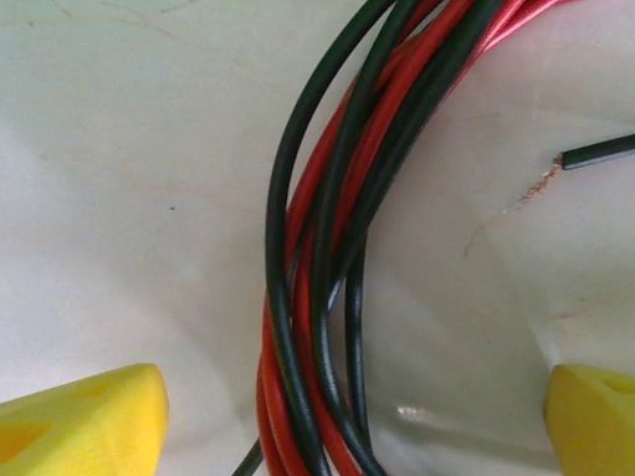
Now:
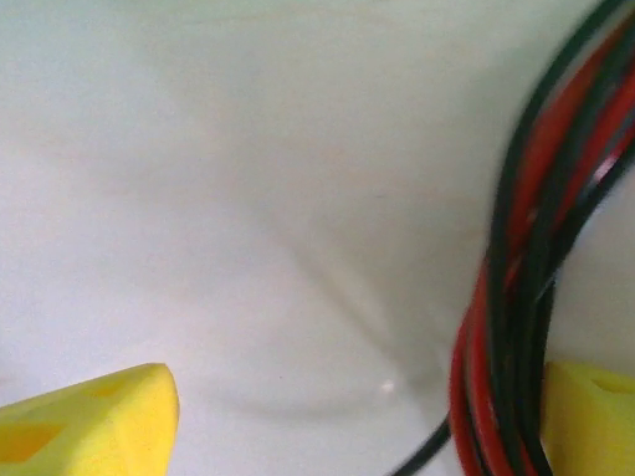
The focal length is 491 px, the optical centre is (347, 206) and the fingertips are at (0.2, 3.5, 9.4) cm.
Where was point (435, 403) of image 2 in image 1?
[252, 421]
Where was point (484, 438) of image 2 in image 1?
[279, 445]
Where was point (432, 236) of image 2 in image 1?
[230, 251]
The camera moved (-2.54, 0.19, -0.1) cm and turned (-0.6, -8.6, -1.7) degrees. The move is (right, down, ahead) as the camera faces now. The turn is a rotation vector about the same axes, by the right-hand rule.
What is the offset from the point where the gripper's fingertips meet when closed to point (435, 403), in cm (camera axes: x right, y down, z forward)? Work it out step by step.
Match in image 1: (252, 421)
Lens distortion: small
Corrected for the turn = (252, 421) rotated by (0.6, 8.6, 1.7) degrees = (321, 409)
Disparity in x = 321 − 435 = -114 px
Pixels from centre = 321 − 347 = -26 px
Depth = (focal length × move right − pixels from centre × move ahead) / disparity = (491 × (-2.54) − (-26) × (-0.1)) / (-114) = (-1247.14 − 2.6) / (-114) = -1249.74 / (-114) = 11.0 cm
Right of the camera = (x − centre x) × depth / focal length = (435 − 347) × 11.0 / 491 = 2.0 cm
Down from the camera = (y − centre y) × depth / focal length = (403 − 206) × 11.0 / 491 = 4.4 cm
Offset = (right, down, depth) − fingertips = (2.0, 4.4, 11.0) − (0.2, 3.5, 9.4) = (1.8, 0.9, 1.6) cm
Between the fingers? maybe
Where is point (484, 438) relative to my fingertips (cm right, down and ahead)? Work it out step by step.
Match in image 1: (279, 445)
Lens distortion: small
Corrected for the turn = (279, 445) rotated by (0.6, 8.6, 1.7) degrees = (346, 435)
Disparity in x = 346 − 484 = -138 px
Pixels from centre = 346 − 347 = -1 px
Depth = (focal length × move right − pixels from centre × move ahead) / disparity = (491 × (-2.54) − (-1) × (-0.1)) / (-138) = (-1247.14 − 0.1) / (-138) = -1247.24 / (-138) = 9.0 cm
Right of the camera = (x − centre x) × depth / focal length = (484 − 347) × 9.0 / 491 = 2.5 cm
Down from the camera = (y − centre y) × depth / focal length = (438 − 206) × 9.0 / 491 = 4.3 cm
Offset = (right, down, depth) − fingertips = (2.5, 4.3, 9.0) − (0.2, 3.5, 9.4) = (2.3, 0.8, -0.4) cm
Between the fingers? maybe
